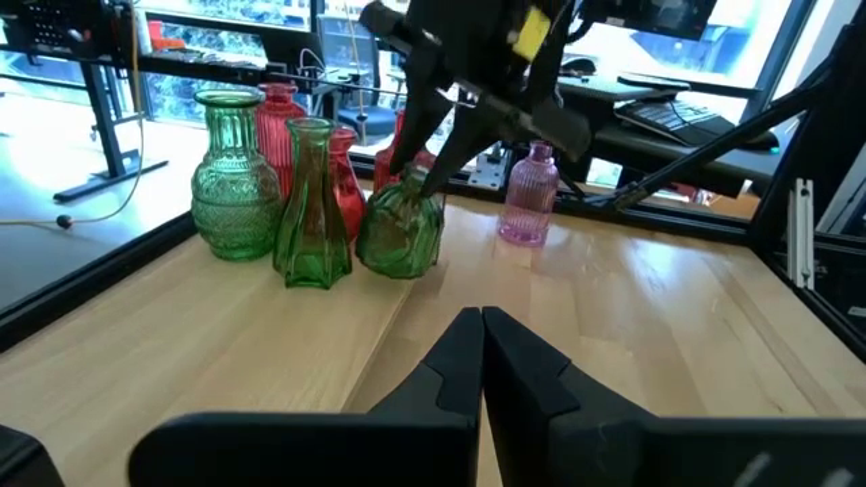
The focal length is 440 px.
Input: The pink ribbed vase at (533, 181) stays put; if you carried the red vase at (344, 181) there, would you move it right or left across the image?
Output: right
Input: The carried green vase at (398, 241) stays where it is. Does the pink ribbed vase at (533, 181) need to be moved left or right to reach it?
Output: left
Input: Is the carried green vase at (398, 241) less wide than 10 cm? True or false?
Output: True
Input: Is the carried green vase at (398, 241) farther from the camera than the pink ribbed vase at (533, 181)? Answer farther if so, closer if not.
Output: closer
